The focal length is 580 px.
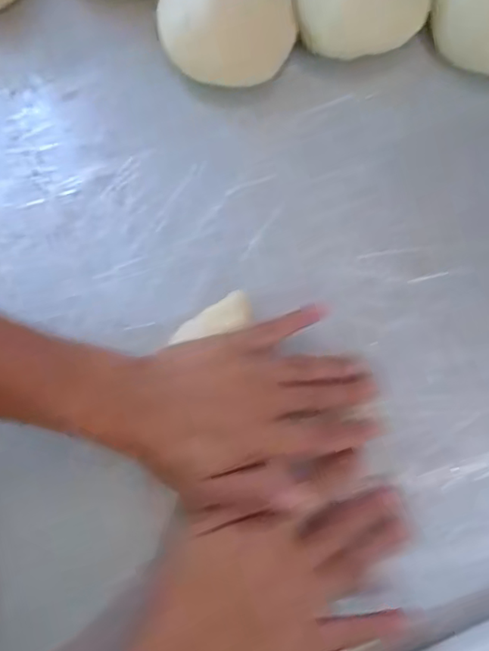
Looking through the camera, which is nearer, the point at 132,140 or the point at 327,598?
the point at 327,598

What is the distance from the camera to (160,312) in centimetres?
39.0

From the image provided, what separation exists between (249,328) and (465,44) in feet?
0.854

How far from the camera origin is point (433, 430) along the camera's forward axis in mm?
373

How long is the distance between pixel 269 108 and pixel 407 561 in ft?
1.043

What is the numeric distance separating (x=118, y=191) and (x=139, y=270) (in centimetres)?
6.0

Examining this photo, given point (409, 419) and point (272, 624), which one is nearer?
point (272, 624)

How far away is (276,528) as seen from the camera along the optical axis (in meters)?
0.328

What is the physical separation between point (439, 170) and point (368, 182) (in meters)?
0.051

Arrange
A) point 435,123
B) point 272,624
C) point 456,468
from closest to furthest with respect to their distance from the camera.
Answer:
point 272,624 < point 456,468 < point 435,123

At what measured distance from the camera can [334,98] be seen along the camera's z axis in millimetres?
415

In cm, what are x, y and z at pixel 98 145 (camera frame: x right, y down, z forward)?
(-10.5, -12.9, 41.1)

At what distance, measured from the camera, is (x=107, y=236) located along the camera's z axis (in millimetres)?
400

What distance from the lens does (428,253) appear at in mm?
395

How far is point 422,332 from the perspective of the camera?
38.5 cm

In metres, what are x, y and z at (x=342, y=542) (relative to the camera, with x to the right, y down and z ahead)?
(0.057, 0.125, 0.340)

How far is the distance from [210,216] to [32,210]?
12.4 cm

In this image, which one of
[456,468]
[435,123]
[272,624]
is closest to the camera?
[272,624]

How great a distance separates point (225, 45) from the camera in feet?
1.287

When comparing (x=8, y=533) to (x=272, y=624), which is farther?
(x=8, y=533)

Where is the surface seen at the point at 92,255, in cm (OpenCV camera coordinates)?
(-10.4, -4.8, 39.8)

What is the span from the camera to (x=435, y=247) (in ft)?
1.300

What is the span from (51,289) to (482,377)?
0.961 ft
